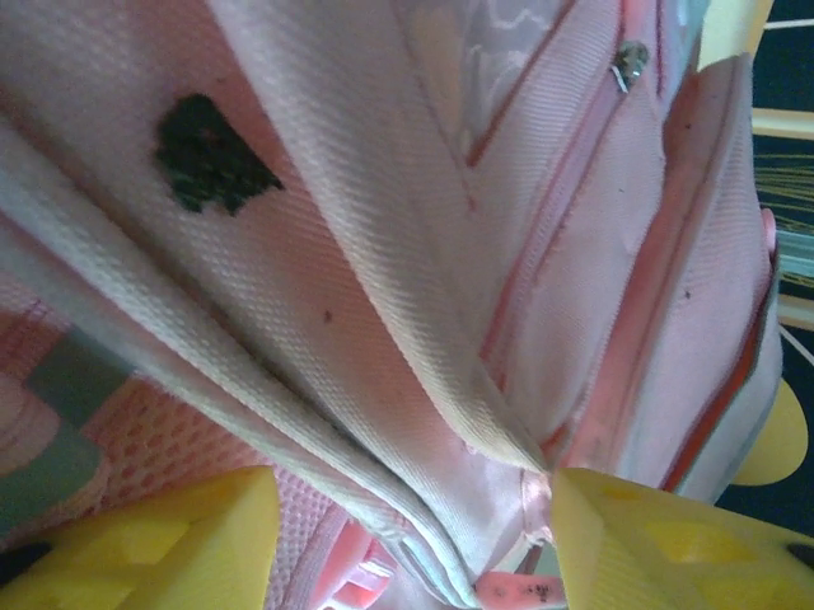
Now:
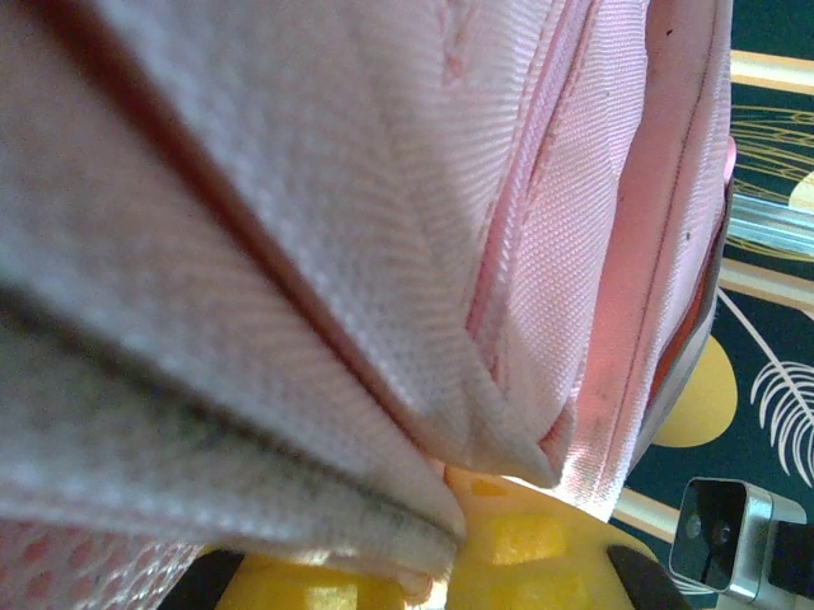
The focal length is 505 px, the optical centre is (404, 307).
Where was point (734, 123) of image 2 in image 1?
[780, 172]
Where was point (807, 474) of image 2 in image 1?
out of view
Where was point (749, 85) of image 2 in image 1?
[791, 139]
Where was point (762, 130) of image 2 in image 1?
[810, 176]
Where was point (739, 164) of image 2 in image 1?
[791, 207]
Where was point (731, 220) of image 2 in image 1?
[789, 259]
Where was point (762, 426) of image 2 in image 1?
out of view
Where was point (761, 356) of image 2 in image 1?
out of view
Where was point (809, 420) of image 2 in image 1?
out of view
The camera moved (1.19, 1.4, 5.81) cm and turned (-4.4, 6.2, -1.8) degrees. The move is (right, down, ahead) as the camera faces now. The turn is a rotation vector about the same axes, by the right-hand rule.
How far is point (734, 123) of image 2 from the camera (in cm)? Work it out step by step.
Same point in image 1: (780, 172)
Lens distortion: small
Corrected for the turn = (780, 172) rotated by (4.4, -6.2, 1.8) degrees = (712, 151)
Parallax in y = 151 - 123 = 28 px
Pixels from centre = 151 - 307 = -156 px
Depth = (focal length · move down - pixels from centre · move ahead) / parallax = (505 · 1.4 - (-156) · 5.81) / 28 = (707 - (-906.36)) / 28 = 1613.36 / 28 = 57.6 cm
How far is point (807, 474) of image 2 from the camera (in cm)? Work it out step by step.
Same point in image 1: out of view, so can't triangulate
Depth ≈ 63.8 cm
